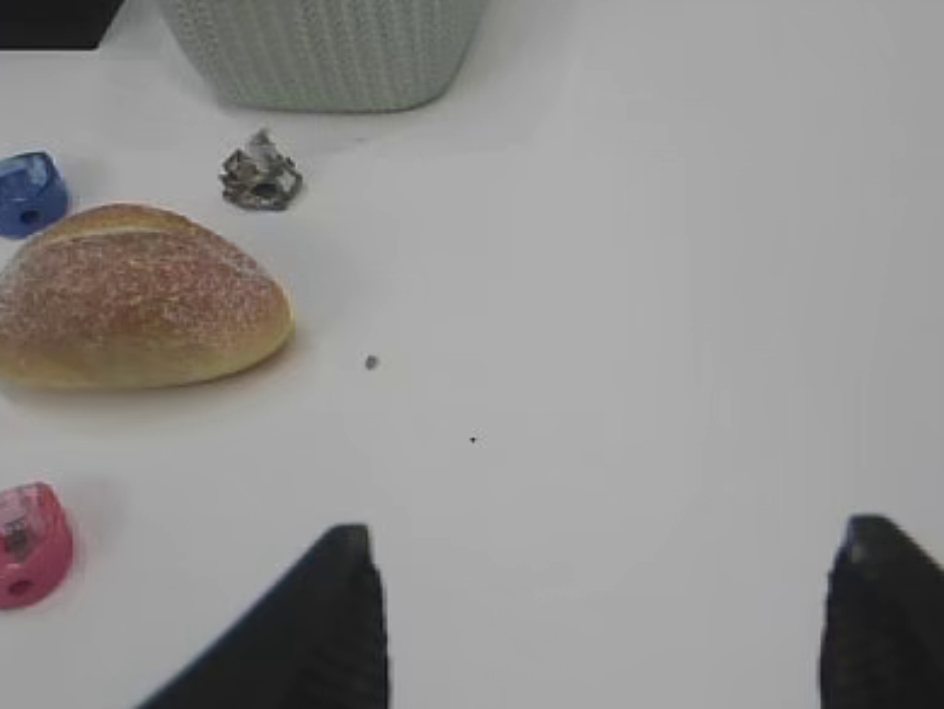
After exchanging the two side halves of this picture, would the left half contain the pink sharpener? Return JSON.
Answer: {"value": "no"}
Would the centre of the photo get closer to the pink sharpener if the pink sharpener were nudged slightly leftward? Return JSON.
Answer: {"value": "no"}
